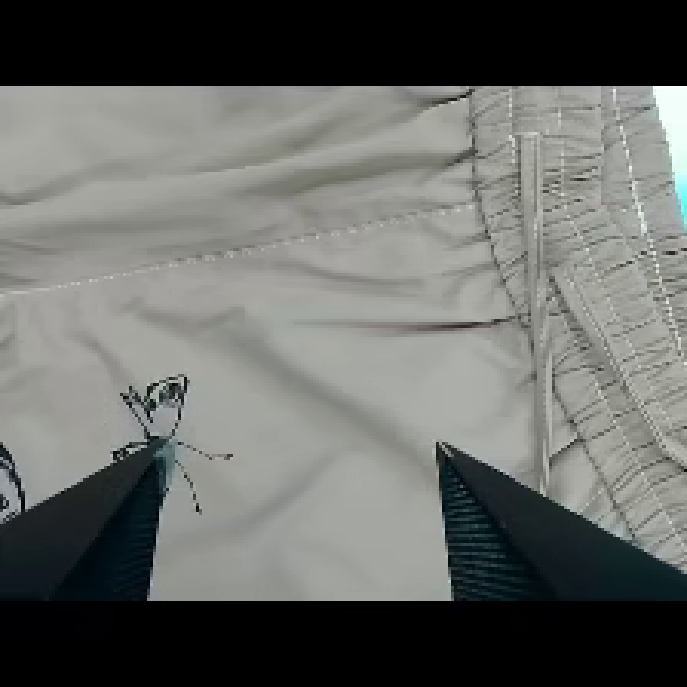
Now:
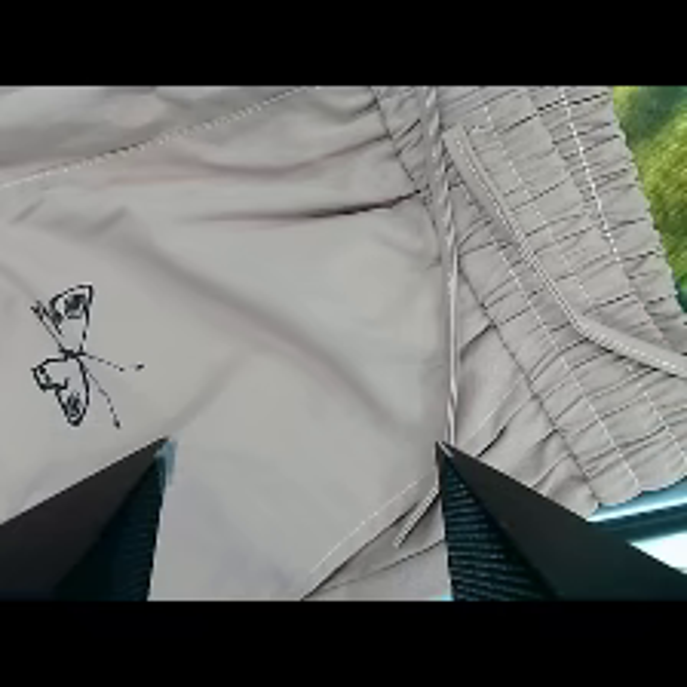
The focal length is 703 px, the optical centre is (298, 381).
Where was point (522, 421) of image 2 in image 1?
hidden
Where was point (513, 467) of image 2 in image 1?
hidden
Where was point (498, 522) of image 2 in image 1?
on the gripper
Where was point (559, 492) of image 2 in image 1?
hidden
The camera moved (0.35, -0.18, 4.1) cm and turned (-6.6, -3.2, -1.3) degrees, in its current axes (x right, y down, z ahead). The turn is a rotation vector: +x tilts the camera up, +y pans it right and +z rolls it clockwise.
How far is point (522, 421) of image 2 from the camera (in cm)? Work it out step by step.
Same point in image 1: hidden, so can't triangulate
Depth by eye: about 30.1 cm
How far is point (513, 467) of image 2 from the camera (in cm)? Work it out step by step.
Same point in image 1: hidden, so can't triangulate
Depth by eye: about 30.4 cm
